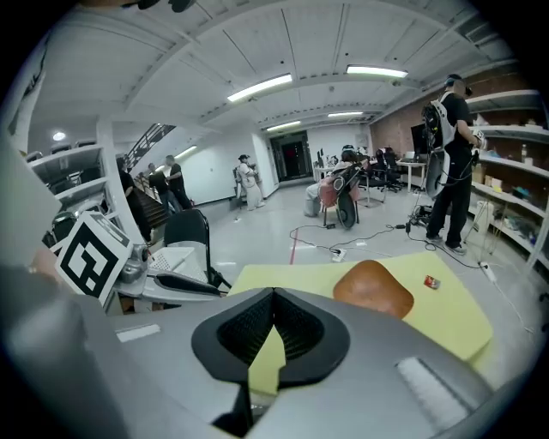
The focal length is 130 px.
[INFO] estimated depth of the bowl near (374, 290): 1 foot
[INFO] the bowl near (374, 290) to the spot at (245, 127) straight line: 16 feet
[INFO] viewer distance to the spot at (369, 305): 1 foot
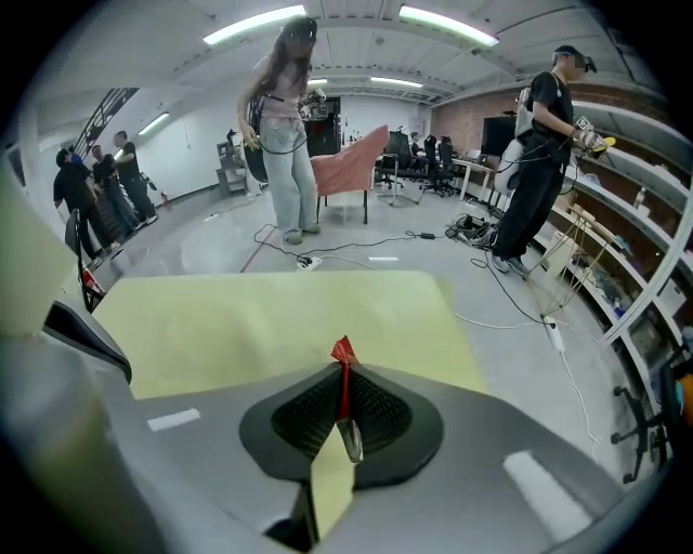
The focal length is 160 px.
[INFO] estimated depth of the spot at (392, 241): 4 feet
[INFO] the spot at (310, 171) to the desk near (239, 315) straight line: 4 feet
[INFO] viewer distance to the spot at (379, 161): 6 feet
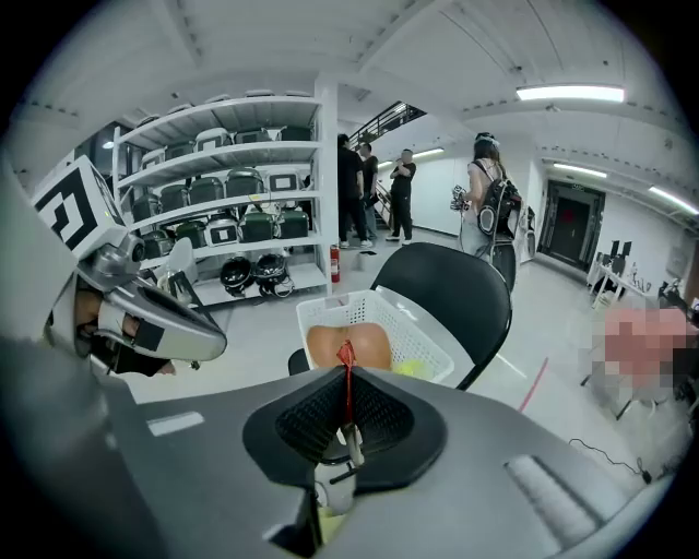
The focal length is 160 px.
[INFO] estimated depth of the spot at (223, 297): 5 feet
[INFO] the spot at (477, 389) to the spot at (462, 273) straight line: 3 feet
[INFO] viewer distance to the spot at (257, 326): 4 feet
